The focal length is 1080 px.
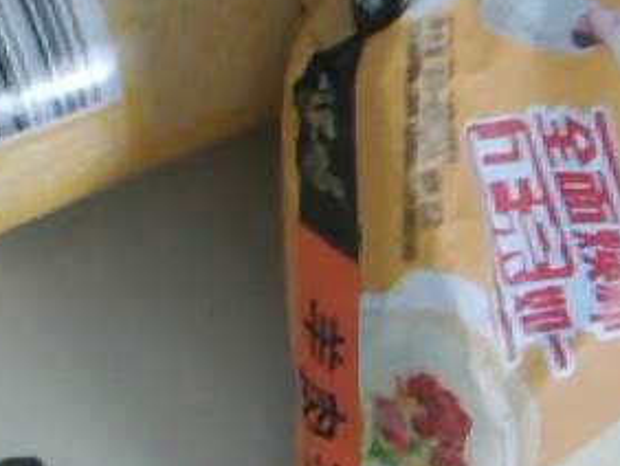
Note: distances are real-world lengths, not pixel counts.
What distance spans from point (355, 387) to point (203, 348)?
5.9cm

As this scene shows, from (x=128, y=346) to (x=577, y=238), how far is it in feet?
0.308

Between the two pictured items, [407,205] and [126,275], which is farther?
[126,275]

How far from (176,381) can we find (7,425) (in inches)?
1.27

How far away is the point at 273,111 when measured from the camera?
0.198 meters

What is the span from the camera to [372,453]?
0.178 meters

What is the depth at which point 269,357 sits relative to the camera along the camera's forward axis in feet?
0.747

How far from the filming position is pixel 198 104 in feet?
0.587

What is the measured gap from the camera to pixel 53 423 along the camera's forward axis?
208 mm

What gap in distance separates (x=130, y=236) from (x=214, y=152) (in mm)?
27

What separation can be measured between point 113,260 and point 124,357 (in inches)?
0.77

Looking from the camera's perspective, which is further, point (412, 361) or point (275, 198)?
point (275, 198)

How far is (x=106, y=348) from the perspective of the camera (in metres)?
0.216

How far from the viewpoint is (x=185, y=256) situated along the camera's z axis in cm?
22.7

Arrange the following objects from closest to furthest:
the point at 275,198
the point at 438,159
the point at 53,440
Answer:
the point at 438,159
the point at 53,440
the point at 275,198

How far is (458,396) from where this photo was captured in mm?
167

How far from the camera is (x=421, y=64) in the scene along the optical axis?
0.467 ft

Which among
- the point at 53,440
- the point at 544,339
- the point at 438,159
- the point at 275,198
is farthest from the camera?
the point at 275,198

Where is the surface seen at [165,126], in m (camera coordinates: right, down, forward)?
(-0.023, -0.017, 0.177)

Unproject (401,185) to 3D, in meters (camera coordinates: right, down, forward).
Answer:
(0.013, -0.007, 0.149)

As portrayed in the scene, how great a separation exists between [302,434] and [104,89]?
0.220 ft

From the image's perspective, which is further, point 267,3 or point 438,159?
point 267,3

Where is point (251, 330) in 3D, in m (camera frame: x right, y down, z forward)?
(-0.012, 0.020, 0.228)
